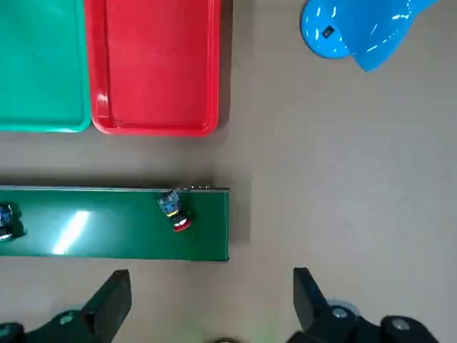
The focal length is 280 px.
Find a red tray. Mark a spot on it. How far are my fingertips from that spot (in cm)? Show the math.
Where the fingertips would meet: pixel (214, 269), depth ≈ 15.6 cm
Red tray: pixel (153, 49), depth ≈ 56.9 cm
Ahead = object depth - fingertip depth = 56.9 - 15.6 = 41.3 cm
Right of the fingertips ≈ -14.9 cm
Down from the fingertips ≈ -30.9 cm
Total distance = sqrt(ahead^2 + right^2 + down^2) = sqrt(41.3^2 + (-14.9)^2 + (-30.9)^2) = 53.7 cm
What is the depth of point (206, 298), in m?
0.680
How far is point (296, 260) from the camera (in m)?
0.658
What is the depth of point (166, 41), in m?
0.566
